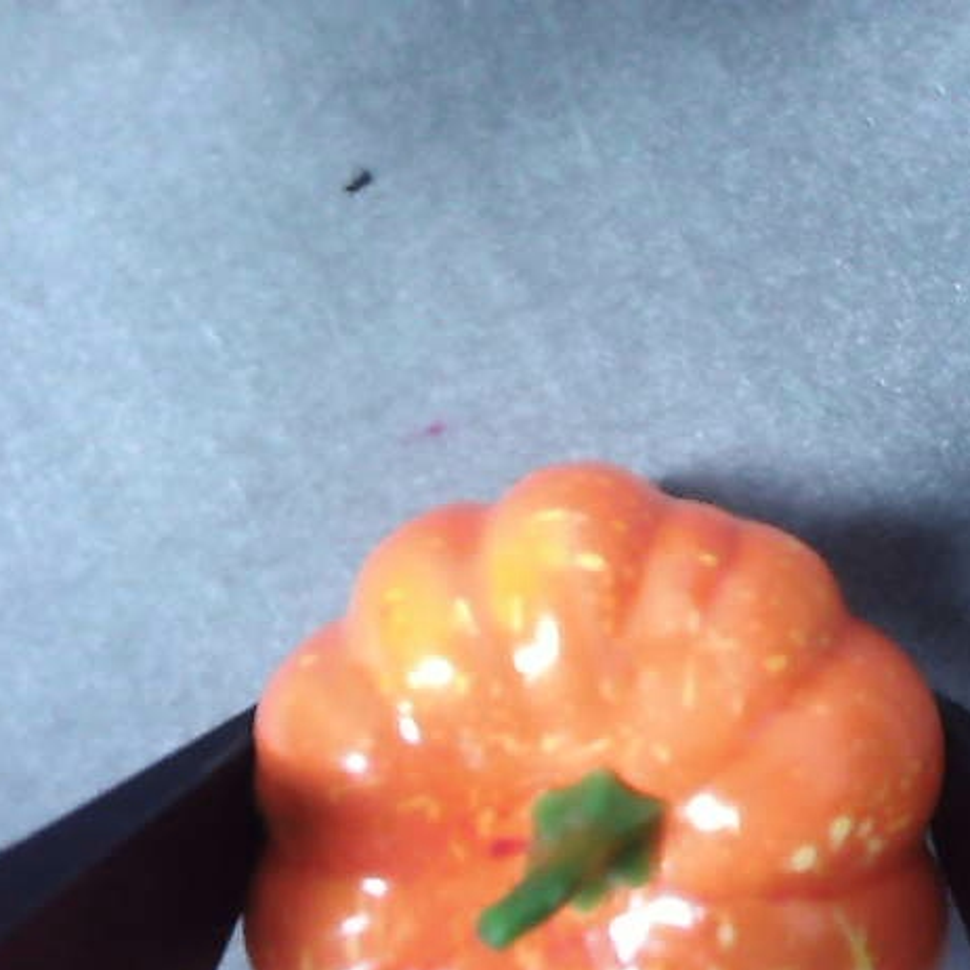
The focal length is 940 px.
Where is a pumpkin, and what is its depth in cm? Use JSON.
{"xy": [603, 609], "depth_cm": 9.6}
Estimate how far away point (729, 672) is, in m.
0.093
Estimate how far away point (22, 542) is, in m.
0.151
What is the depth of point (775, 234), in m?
0.151
